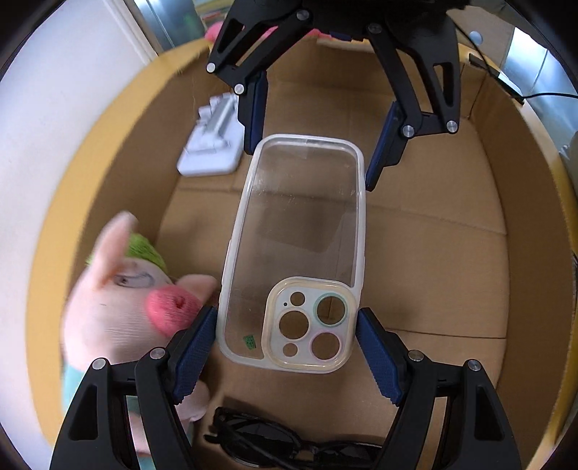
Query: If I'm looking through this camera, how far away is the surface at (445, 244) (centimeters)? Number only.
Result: 14.3
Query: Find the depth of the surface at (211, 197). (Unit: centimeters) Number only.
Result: 18.9
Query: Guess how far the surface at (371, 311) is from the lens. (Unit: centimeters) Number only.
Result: 10.3
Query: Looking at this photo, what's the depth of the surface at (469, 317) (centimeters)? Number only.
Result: 12.3
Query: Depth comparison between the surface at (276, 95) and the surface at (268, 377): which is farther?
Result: surface at (276, 95)
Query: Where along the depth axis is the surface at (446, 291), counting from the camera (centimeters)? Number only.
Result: 13.3
